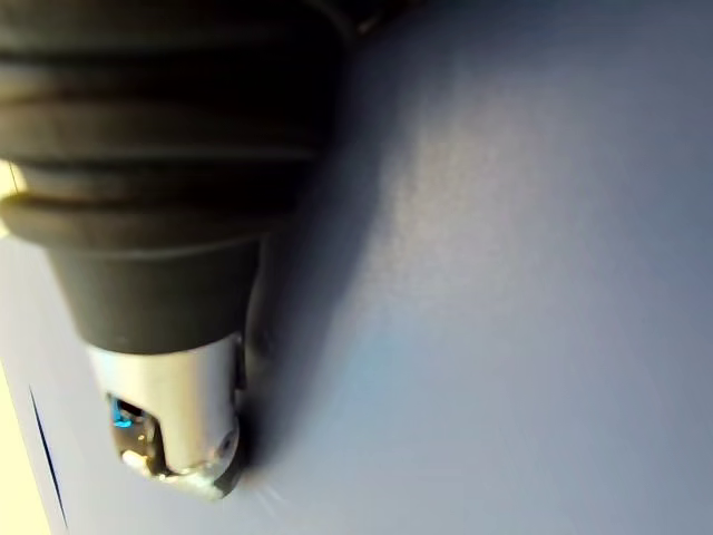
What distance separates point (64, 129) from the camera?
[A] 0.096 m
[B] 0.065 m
[A]
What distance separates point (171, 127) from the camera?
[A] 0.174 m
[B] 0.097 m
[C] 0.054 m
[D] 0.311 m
[B]
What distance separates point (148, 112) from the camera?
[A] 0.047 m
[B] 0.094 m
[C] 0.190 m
[B]
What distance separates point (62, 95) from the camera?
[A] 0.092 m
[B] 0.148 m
[A]
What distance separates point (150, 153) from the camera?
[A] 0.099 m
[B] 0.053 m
[A]
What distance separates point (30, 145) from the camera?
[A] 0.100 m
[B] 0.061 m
[A]
